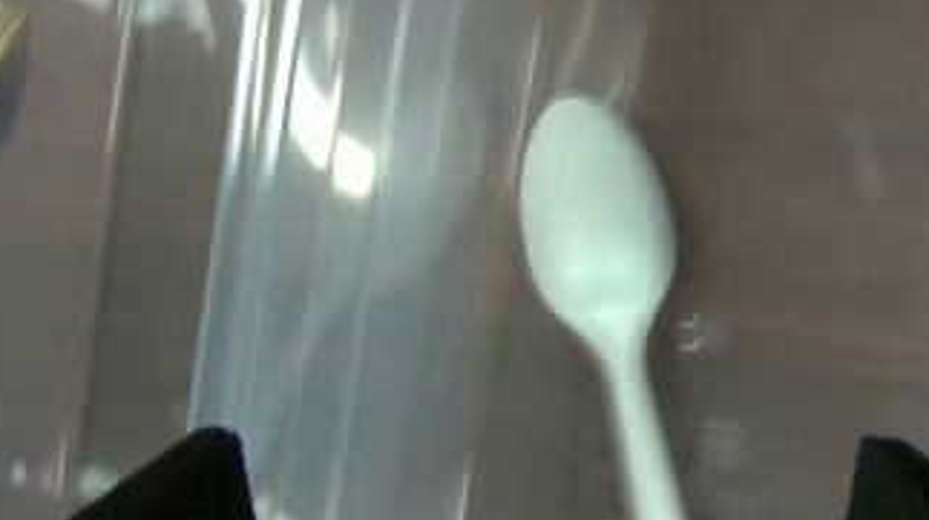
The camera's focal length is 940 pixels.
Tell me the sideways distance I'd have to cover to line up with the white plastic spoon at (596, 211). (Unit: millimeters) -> The lateral move that lines the hand up with the white plastic spoon at (596, 211) is 11 mm right.
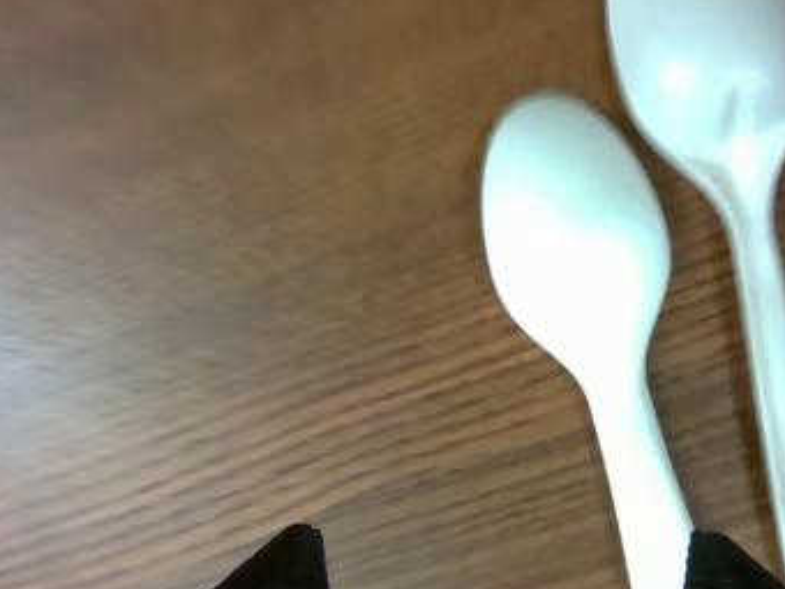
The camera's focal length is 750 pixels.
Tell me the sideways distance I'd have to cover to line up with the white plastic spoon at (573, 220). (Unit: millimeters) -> The lateral move that lines the hand up with the white plastic spoon at (573, 220) is 13 mm right.
